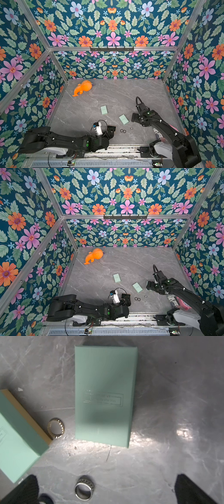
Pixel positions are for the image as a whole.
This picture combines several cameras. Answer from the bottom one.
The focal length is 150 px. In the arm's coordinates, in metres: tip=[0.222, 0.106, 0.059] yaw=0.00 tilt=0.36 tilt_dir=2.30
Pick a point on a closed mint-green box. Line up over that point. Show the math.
Closed mint-green box: pixel (4, 435)
Spot straight below the gripper: (116, 442)
Offset right in the image ≈ -0.105 m
Offset up in the image ≈ 0.008 m
Image right, in the arm's axes = (cos(yaw), sin(yaw)) = (cos(0.00), sin(0.00)) = (1.000, 0.000)
Image up, in the arm's axes = (-sin(yaw), cos(yaw)) = (0.000, 1.000)
Move = offset right × image right + offset up × image up = -0.105 × (1.000, 0.000) + 0.008 × (0.000, 1.000) = (-0.105, 0.008) m
Target = tip + move = (0.222, 0.106) + (-0.105, 0.008) = (0.117, 0.114) m
Distance to move = √((-0.105)² + 0.008²) = 0.105 m
Lined up already (within 0.02 m)? 0.105 ≥ 0.02, so no
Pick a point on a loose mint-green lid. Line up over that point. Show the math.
Loose mint-green lid: pixel (105, 395)
Spot straight below the gripper: (116, 442)
Offset right in the image ≈ -0.008 m
Offset up in the image ≈ 0.047 m
Image right, in the arm's axes = (cos(yaw), sin(yaw)) = (cos(0.00), sin(0.00)) = (1.000, 0.000)
Image up, in the arm's axes = (-sin(yaw), cos(yaw)) = (0.000, 1.000)
Move = offset right × image right + offset up × image up = -0.008 × (1.000, 0.000) + 0.047 × (0.000, 1.000) = (-0.008, 0.047) m
Target = tip + move = (0.222, 0.106) + (-0.008, 0.047) = (0.214, 0.153) m
Distance to move = √((-0.008)² + 0.047²) = 0.048 m
Lined up already (within 0.02 m)? 0.048 ≥ 0.02, so no
